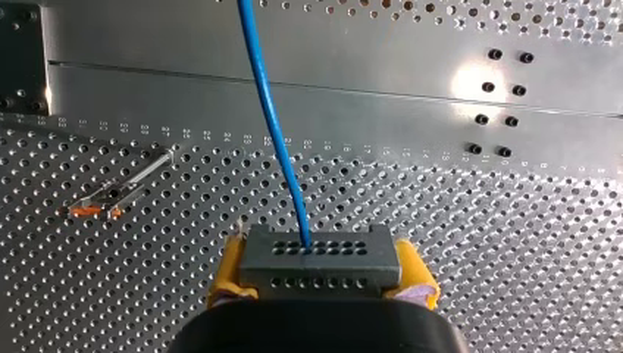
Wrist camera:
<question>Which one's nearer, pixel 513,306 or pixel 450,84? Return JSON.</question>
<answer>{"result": "pixel 450,84"}</answer>
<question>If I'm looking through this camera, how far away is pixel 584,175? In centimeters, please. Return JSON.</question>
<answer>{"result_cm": 45.3}</answer>
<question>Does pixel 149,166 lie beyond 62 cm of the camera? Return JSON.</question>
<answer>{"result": false}</answer>
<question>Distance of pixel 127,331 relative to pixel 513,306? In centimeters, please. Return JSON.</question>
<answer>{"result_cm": 43.6}</answer>
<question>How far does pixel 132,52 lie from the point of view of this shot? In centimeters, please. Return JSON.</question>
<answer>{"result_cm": 41.3}</answer>
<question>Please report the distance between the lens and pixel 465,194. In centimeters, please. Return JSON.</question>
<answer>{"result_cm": 45.8}</answer>
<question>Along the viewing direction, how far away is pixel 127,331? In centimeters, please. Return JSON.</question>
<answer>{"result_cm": 50.3}</answer>
